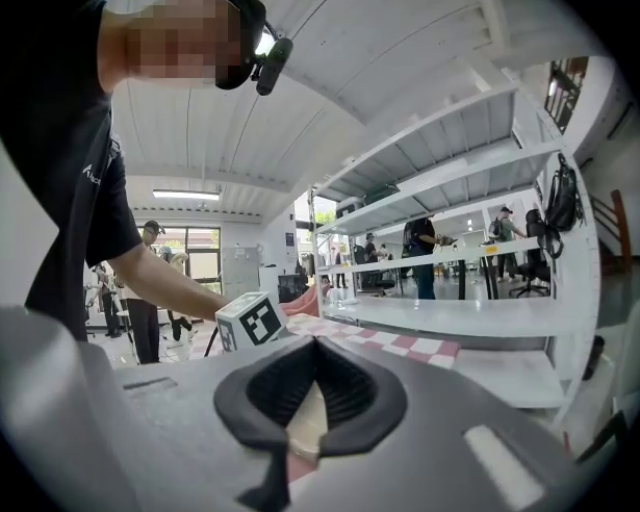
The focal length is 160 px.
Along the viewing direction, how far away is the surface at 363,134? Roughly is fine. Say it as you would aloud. one hundred eighty centimetres
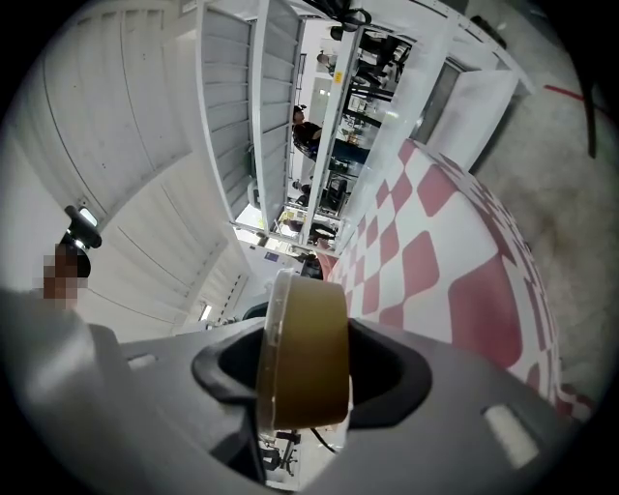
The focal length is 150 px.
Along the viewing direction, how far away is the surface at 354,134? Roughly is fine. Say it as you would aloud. five hundred four centimetres
